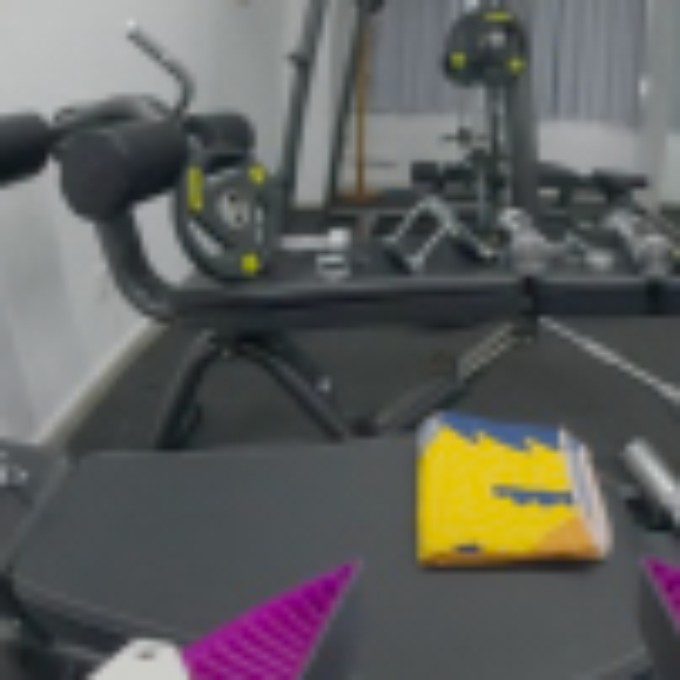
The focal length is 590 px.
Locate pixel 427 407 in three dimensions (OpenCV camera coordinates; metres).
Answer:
(0.179, 0.140, 1.215)

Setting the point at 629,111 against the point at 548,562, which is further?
the point at 629,111

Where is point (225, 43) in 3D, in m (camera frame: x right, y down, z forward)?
(-0.689, -1.511, 2.773)

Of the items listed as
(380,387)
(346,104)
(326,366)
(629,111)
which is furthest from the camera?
(629,111)

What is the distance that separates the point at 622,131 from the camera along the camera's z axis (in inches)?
171.94

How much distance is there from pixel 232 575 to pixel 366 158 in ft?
14.868

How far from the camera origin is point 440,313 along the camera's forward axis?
3.383 feet

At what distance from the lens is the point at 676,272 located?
99.2 cm

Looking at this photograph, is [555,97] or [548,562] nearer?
[548,562]

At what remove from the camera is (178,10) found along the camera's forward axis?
2166 mm

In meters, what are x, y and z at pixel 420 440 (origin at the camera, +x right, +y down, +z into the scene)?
(0.093, 0.120, 0.691)

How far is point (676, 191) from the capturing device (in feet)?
14.820

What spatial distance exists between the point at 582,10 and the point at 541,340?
3450 mm

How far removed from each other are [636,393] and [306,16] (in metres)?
1.911

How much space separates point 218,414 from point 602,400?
1.224m

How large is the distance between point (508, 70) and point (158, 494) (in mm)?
2085

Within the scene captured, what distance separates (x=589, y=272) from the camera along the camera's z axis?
40.35 inches

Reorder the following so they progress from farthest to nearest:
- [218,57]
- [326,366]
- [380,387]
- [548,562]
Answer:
[218,57] → [326,366] → [380,387] → [548,562]

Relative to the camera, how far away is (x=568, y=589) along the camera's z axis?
472 mm

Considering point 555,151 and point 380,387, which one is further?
point 555,151

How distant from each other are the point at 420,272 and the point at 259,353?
39.0cm

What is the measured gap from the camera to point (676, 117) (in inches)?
167.23

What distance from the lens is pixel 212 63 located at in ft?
8.785
